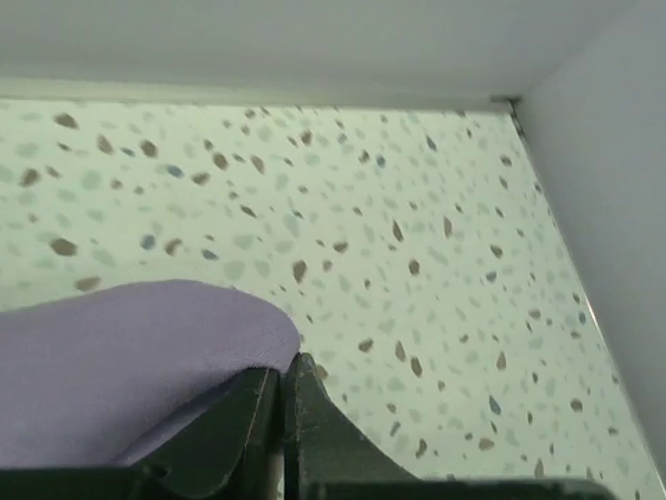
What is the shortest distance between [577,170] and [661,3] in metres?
0.217

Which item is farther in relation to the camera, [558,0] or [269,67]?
[558,0]

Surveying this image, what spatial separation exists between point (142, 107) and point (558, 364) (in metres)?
0.549

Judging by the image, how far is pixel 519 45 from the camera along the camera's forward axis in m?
0.698

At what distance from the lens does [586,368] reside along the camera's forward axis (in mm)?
667

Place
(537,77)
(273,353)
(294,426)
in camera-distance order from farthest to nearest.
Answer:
(537,77), (273,353), (294,426)

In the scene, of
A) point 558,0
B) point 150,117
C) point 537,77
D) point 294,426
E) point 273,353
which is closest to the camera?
point 294,426

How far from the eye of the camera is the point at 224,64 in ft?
1.869

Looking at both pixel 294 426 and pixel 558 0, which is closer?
pixel 294 426

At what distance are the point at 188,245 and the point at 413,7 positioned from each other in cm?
34.0

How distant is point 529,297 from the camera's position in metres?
0.672

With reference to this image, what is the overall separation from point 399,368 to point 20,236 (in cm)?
37.1

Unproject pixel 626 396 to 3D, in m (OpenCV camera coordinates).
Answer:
(0.368, 0.183, 0.679)

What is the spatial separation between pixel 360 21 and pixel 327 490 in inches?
23.44

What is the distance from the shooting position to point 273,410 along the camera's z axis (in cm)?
9.8

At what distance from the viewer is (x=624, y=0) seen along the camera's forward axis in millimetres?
675

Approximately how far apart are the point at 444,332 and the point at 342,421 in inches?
20.37

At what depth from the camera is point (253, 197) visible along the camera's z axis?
1.820ft

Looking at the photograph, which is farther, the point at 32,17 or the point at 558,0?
the point at 558,0

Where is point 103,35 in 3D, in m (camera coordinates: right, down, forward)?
(-0.207, -0.193, 0.486)

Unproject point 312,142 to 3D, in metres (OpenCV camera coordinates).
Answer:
(-0.024, -0.120, 0.617)

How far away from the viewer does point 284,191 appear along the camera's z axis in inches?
22.59

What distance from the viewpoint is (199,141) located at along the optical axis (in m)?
0.553
